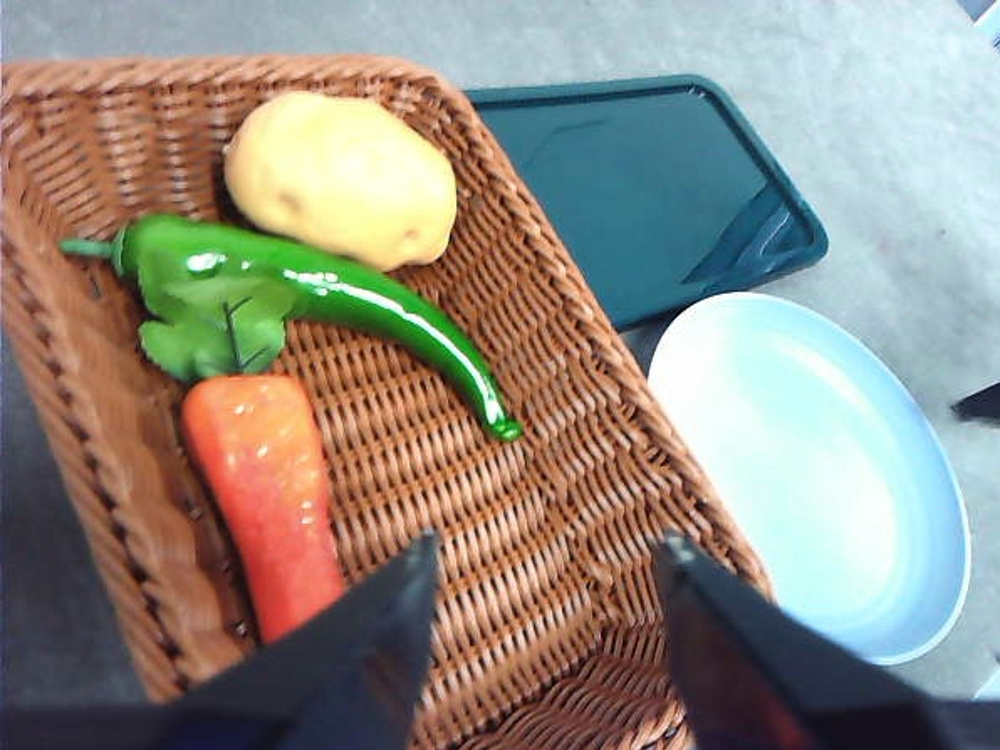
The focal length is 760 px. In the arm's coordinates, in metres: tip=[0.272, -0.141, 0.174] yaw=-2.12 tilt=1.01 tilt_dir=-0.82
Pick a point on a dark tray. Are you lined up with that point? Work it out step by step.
Dark tray: pixel (646, 187)
Spot straight below the gripper: (362, 733)
Error right in the picture ≈ 0.130 m
Error up in the picture ≈ 0.322 m
Picture right, in the arm's axes = (cos(yaw), sin(yaw)) = (cos(-2.12), sin(-2.12)) = (-0.522, -0.853)
Picture up, in the arm's axes = (-sin(yaw), cos(yaw)) = (0.853, -0.522)
Move = error right * picture right + error up * picture up = 0.130 * (-0.522, -0.853) + 0.322 * (0.853, -0.522) = (0.207, -0.279) m
New position = tip + move = (0.272, -0.141) + (0.207, -0.279) = (0.479, -0.420) m
Length of the move = sqrt(0.207^2 + (-0.279)^2) = 0.347 m
Lined up (within 0.02 m)? 0.347 >= 0.02, so no
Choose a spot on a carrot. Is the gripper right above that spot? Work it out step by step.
Carrot: pixel (265, 497)
Spot straight below the gripper: (362, 733)
Error right in the picture ≈ -0.046 m
Error up in the picture ≈ 0.060 m
Picture right, in the arm's axes = (cos(yaw), sin(yaw)) = (cos(-2.12), sin(-2.12)) = (-0.522, -0.853)
Picture up, in the arm's axes = (-sin(yaw), cos(yaw)) = (0.853, -0.522)
Move = error right * picture right + error up * picture up = -0.046 * (-0.522, -0.853) + 0.060 * (0.853, -0.522) = (0.075, 0.008) m
New position = tip + move = (0.272, -0.141) + (0.075, 0.008) = (0.347, -0.133) m
Length of the move = sqrt(0.075^2 + 0.008^2) = 0.075 m
Lined up (within 0.02 m)? 0.075 >= 0.02, so no
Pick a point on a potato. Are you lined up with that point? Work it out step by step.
Potato: pixel (339, 178)
Spot straight below the gripper: (362, 733)
Error right in the picture ≈ -0.047 m
Error up in the picture ≈ 0.178 m
Picture right, in the arm's axes = (cos(yaw), sin(yaw)) = (cos(-2.12), sin(-2.12)) = (-0.522, -0.853)
Picture up, in the arm's axes = (-sin(yaw), cos(yaw)) = (0.853, -0.522)
Move = error right * picture right + error up * picture up = -0.047 * (-0.522, -0.853) + 0.178 * (0.853, -0.522) = (0.176, -0.053) m
New position = tip + move = (0.272, -0.141) + (0.176, -0.053) = (0.448, -0.194) m
Length of the move = sqrt(0.176^2 + (-0.053)^2) = 0.184 m
Lined up (within 0.02 m)? 0.184 >= 0.02, so no
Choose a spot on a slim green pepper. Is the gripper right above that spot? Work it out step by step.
Slim green pepper: pixel (338, 301)
Spot straight below the gripper: (362, 733)
Error right in the picture ≈ -0.036 m
Error up in the picture ≈ 0.148 m
Picture right, in the arm's axes = (cos(yaw), sin(yaw)) = (cos(-2.12), sin(-2.12)) = (-0.522, -0.853)
Picture up, in the arm's axes = (-sin(yaw), cos(yaw)) = (0.853, -0.522)
Move = error right * picture right + error up * picture up = -0.036 * (-0.522, -0.853) + 0.148 * (0.853, -0.522) = (0.145, -0.047) m
New position = tip + move = (0.272, -0.141) + (0.145, -0.047) = (0.417, -0.188) m
Length of the move = sqrt(0.145^2 + (-0.047)^2) = 0.152 m
Lined up (within 0.02 m)? 0.152 >= 0.02, so no
